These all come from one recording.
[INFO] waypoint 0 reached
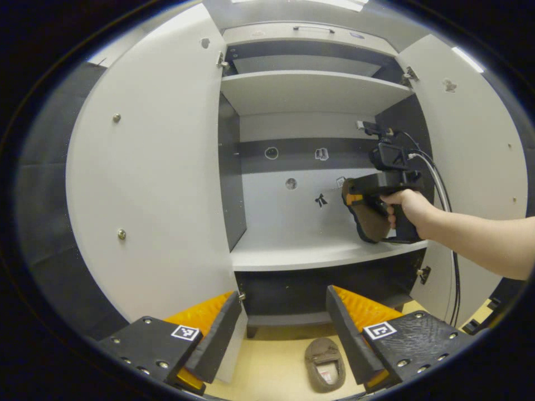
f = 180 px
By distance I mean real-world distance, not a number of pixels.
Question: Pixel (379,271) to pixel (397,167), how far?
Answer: It's about 42.1 cm.

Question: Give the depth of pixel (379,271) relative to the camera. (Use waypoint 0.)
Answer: Pixel (379,271) sits about 45.9 cm away.

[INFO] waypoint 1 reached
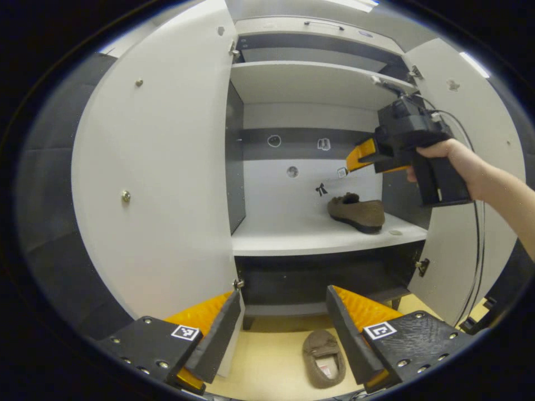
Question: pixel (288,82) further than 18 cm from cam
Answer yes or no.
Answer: yes

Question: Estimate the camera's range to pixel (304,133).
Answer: It's 54.8 cm away.

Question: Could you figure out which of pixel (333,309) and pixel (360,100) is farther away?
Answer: The more distant is pixel (360,100).

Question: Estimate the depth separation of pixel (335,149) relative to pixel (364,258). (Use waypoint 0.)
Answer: Estimated 26.6 cm.

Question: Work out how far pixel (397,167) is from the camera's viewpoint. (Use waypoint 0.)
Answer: It's roughly 24.5 cm from the lens.

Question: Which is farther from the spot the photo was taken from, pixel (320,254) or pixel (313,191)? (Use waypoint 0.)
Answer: Probably pixel (313,191).

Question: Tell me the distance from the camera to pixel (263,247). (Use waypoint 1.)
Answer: Estimated at 31.7 cm.

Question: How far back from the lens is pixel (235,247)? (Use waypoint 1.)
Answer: Somewhere near 31.8 cm.

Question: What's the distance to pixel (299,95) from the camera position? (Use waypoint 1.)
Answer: Roughly 47.8 cm.

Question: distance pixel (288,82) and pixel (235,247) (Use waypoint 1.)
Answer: Approximately 50.2 cm.

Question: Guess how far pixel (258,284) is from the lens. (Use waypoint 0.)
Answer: It's roughly 48.8 cm from the lens.

